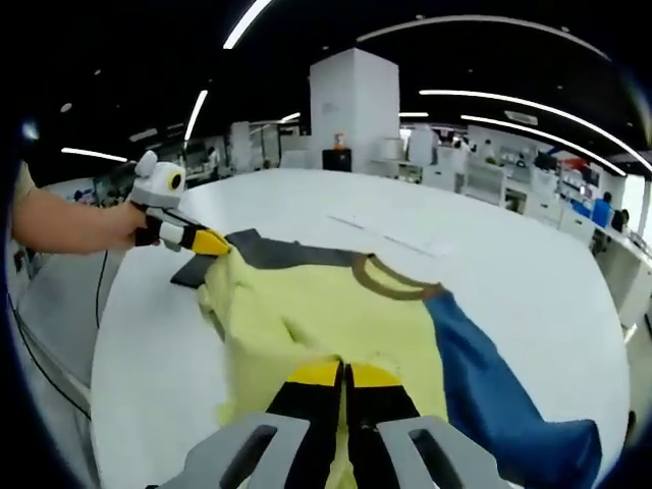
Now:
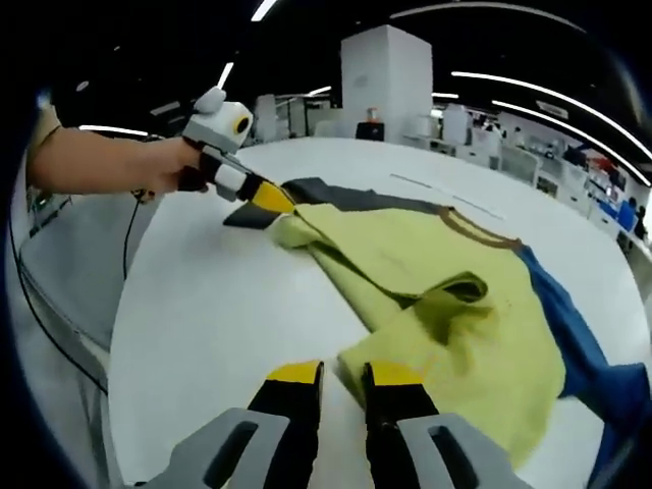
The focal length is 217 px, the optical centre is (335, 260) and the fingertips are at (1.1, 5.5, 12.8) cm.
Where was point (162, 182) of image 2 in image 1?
[121, 243]
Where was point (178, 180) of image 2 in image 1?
[135, 238]
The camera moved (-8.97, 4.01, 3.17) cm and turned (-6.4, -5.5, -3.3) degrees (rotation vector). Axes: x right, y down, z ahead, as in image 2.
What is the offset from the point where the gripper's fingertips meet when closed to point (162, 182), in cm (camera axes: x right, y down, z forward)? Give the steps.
In image 1: (121, 243)
Lens distortion: too large to triangulate
Depth by eye ≈ 17.5 cm
Right of the camera ≈ -19.7 cm
Down from the camera ≈ -8.8 cm
Offset = (right, down, depth) - fingertips = (-19.7, -8.8, 17.5) - (1.1, 5.5, 12.8) = (-20.8, -14.3, 4.7) cm
If I closed now, would that point be between the fingertips? no
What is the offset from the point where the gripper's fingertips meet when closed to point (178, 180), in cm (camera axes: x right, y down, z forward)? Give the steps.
In image 1: (135, 238)
Lens distortion: too large to triangulate
Depth by eye ≈ 19.6 cm
Right of the camera ≈ -18.8 cm
Down from the camera ≈ -9.5 cm
Offset = (right, down, depth) - fingertips = (-18.8, -9.5, 19.6) - (1.1, 5.5, 12.8) = (-19.9, -15.0, 6.8) cm
If I closed now, would that point be between the fingertips? no
